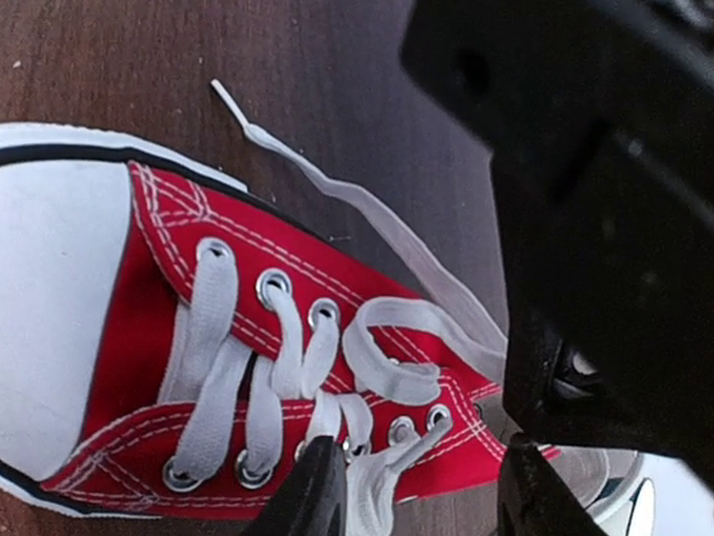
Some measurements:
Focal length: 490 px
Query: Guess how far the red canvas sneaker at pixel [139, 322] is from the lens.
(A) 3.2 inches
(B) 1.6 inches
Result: A
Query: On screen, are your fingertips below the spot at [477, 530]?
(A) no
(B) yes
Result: A
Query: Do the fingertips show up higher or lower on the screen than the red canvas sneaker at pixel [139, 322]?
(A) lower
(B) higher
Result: A
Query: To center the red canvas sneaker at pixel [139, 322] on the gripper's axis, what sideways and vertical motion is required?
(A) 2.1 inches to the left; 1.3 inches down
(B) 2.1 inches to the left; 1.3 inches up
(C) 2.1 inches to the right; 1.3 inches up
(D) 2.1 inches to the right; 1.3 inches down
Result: B
